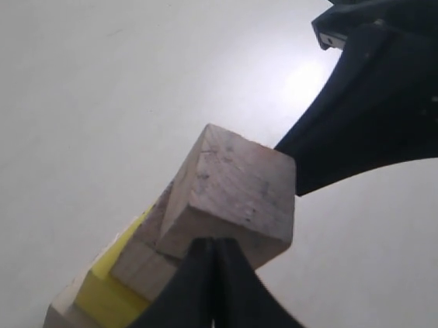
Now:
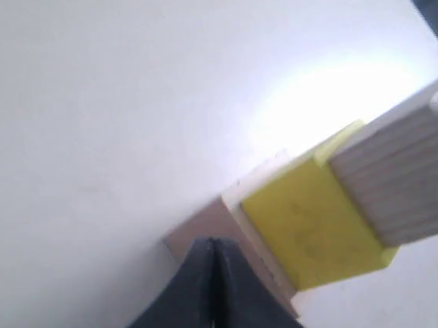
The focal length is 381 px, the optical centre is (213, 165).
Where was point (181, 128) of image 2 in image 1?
[45, 210]
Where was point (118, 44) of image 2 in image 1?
out of view
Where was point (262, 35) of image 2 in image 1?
[123, 74]
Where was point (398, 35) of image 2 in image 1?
[280, 13]
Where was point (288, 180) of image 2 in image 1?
[88, 288]
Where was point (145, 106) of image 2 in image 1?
out of view
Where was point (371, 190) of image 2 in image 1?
[145, 290]
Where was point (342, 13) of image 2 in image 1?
[213, 14]
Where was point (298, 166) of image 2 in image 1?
[86, 278]
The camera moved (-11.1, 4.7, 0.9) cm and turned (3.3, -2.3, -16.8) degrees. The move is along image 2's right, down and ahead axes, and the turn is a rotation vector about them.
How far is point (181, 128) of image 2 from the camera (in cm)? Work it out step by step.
In image 1: (45, 210)
Lens distortion: small
Without the rotation = (45, 210) rotated by (-3.3, 2.3, 16.8) degrees = (53, 183)
Disparity in x = 53 - 181 = -128 px
Pixels from centre = 53 - 213 = -160 px
Depth = (focal length * move right - pixels from centre * move ahead) / disparity = (381 * (-11.1) - (-160) * 0.9) / (-128) = (-4229.1 - (-144)) / (-128) = -4085.1 / (-128) = 31.9 cm
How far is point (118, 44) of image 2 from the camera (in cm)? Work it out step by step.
In image 1: out of view, so can't triangulate
Depth by eye: about 31.9 cm
